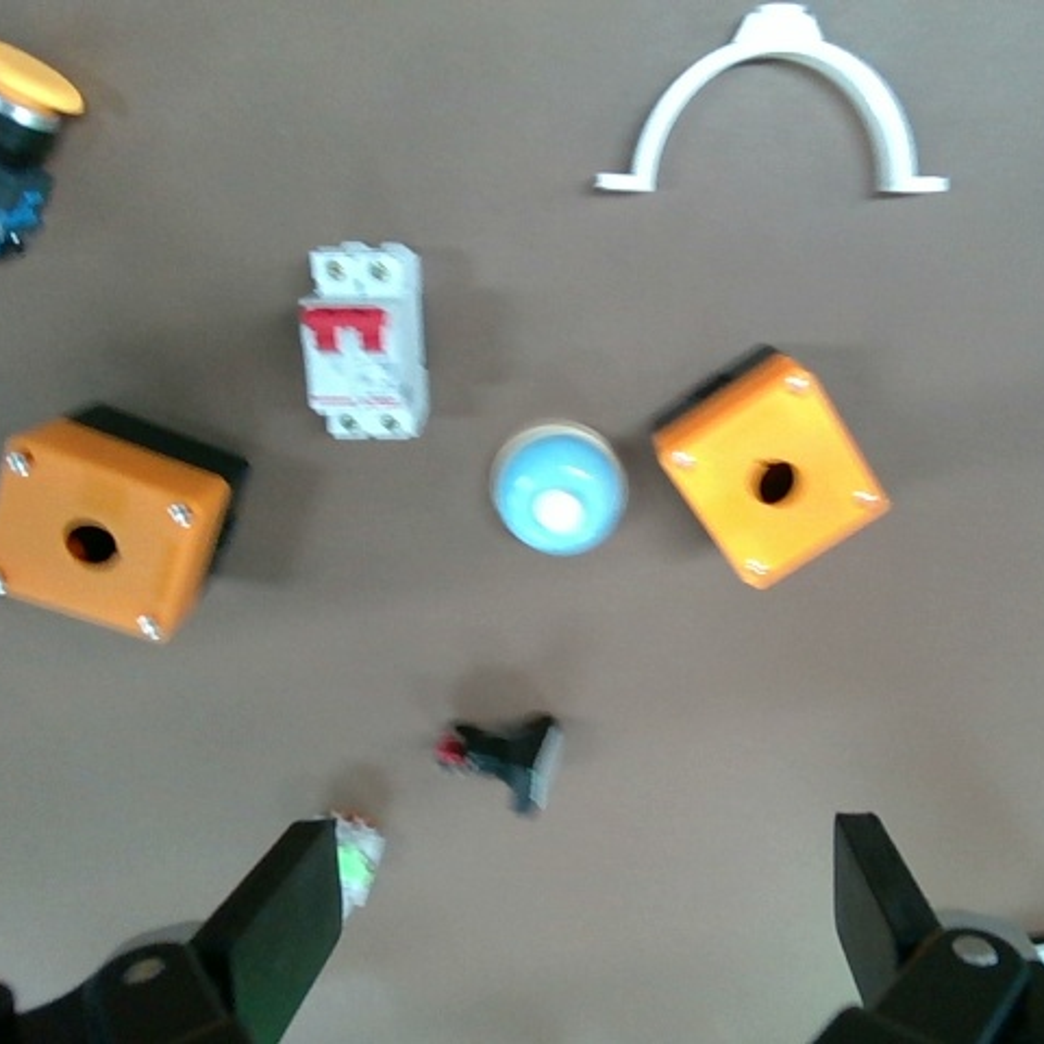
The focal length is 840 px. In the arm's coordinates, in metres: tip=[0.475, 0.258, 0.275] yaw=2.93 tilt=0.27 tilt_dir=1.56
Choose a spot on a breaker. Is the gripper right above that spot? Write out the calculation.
Breaker: pixel (359, 320)
Going straight down, the gripper lands at: (584, 456)
Offset right in the picture ≈ -0.086 m
Offset up in the picture ≈ 0.070 m
Picture right, in the arm's axes = (cos(yaw), sin(yaw)) = (cos(2.93), sin(2.93)) = (-0.978, 0.210)
Picture up, in the arm's axes = (-sin(yaw), cos(yaw)) = (-0.210, -0.978)
Move = offset right * picture right + offset up * picture up = -0.086 * (-0.978, 0.210) + 0.070 * (-0.210, -0.978) = (0.069, -0.087) m
Target = tip + move = (0.475, 0.258) + (0.069, -0.087) = (0.544, 0.171) m
Distance to move = sqrt(0.069^2 + (-0.087)^2) = 0.111 m
Lined up (within 0.02 m)? 0.111 >= 0.02, so no
